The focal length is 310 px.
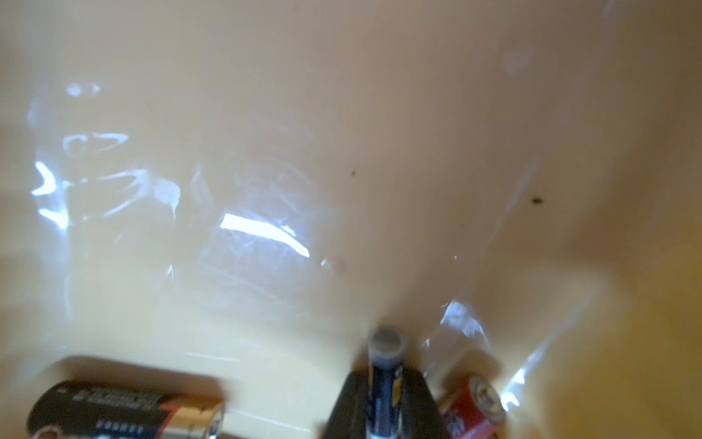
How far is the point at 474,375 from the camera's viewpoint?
0.298 ft

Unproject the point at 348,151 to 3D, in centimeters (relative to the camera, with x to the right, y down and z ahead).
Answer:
(0.0, -1.3, 6.5)

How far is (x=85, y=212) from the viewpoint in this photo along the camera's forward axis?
0.080 meters

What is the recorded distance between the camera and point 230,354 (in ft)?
0.316

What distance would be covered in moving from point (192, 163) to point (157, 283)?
3.6cm

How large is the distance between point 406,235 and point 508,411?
2.73 inches

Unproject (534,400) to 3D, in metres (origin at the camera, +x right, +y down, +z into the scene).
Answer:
(0.056, 0.051, 0.091)

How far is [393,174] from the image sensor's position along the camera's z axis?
0.218 ft

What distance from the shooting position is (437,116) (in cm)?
6.0

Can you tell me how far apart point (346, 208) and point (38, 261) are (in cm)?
8.2

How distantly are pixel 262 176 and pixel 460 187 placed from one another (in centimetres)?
4.3

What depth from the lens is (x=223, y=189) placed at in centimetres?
7.2

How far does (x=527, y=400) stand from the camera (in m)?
0.092

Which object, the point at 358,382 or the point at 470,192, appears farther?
the point at 358,382

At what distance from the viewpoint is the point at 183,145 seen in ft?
0.224

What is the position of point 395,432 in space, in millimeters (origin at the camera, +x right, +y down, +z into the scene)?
(14, 59, 94)

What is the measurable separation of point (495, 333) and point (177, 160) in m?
0.088

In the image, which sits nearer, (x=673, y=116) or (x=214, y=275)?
(x=673, y=116)

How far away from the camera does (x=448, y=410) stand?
9.0cm

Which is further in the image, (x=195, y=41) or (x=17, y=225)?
(x=17, y=225)

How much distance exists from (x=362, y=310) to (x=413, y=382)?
0.024m
